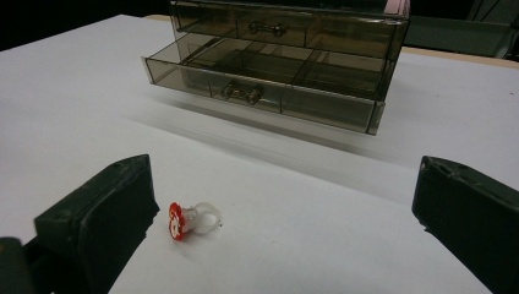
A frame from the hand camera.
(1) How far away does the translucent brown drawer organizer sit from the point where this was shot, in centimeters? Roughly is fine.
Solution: Roughly 25 cm
